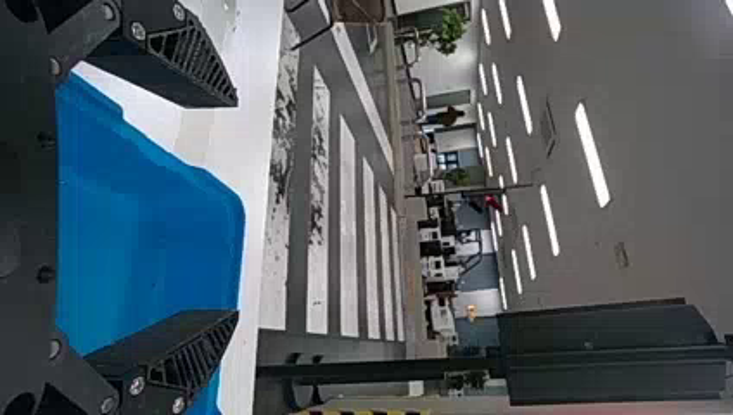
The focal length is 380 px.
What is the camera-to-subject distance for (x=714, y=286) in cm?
256.5

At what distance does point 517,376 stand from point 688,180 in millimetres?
2431

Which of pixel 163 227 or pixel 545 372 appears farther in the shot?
pixel 545 372

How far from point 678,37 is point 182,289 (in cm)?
371.4

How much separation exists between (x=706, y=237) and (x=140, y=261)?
3.441m

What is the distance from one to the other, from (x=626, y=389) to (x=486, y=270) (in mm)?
8138

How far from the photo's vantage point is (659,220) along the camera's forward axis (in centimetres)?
313.3

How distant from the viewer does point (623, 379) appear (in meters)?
1.307

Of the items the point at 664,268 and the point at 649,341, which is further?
the point at 664,268

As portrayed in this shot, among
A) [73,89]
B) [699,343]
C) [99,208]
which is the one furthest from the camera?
[699,343]

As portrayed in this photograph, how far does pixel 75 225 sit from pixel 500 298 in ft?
31.653

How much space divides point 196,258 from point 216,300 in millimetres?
48

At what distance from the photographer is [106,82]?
0.345m

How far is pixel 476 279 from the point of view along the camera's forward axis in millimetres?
9089

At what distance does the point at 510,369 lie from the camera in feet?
4.435

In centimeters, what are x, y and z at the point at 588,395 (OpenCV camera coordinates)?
(77.8, 67.9, 133.3)

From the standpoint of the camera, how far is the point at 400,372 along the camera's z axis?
144.0 centimetres

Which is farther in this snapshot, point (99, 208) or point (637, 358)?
point (637, 358)

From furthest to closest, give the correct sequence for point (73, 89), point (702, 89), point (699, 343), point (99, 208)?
point (702, 89), point (699, 343), point (99, 208), point (73, 89)

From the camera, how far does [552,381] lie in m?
1.342

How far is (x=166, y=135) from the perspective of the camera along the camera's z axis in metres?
0.415

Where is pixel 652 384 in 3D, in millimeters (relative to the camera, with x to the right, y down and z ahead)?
(978, 623, 1296)

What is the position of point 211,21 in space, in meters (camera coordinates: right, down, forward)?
(-0.221, -0.256, 0.516)
